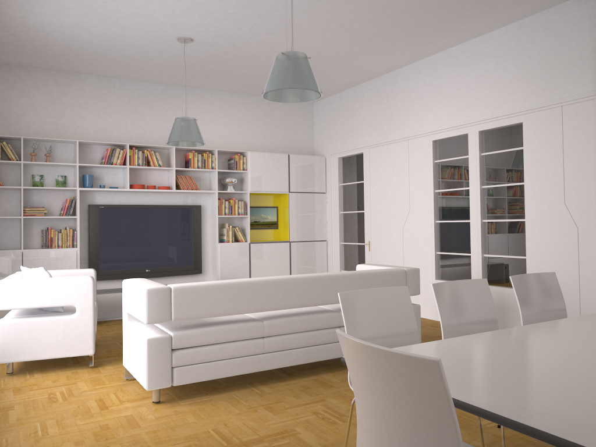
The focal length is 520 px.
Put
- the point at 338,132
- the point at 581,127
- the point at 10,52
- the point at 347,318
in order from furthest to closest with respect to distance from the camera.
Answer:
the point at 338,132 > the point at 10,52 > the point at 581,127 > the point at 347,318

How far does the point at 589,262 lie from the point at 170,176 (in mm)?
5633

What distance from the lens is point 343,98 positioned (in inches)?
338

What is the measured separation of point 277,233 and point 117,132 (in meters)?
3.03

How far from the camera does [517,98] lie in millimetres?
5712

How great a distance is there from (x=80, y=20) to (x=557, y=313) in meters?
5.31

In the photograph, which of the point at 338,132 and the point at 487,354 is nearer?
the point at 487,354

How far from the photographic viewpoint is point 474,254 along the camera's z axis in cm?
623

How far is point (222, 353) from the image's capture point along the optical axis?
3942 mm

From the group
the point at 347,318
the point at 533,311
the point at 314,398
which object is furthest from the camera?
the point at 314,398

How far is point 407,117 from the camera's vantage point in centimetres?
724

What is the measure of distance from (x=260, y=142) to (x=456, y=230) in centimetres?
378

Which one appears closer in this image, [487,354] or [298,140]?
[487,354]

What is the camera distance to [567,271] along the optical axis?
5211mm

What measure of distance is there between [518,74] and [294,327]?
378cm

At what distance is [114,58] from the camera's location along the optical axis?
22.2 feet

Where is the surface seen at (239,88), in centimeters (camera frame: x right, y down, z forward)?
(-94, -201, 831)

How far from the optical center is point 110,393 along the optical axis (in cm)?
399

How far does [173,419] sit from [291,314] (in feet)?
4.33

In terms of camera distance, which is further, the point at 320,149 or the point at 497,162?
the point at 320,149

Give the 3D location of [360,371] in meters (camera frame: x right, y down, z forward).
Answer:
(0.20, 0.51, 1.66)

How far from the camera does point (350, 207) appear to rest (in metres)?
9.08

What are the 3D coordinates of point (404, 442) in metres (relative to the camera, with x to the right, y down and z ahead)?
(0.32, 0.68, 1.53)
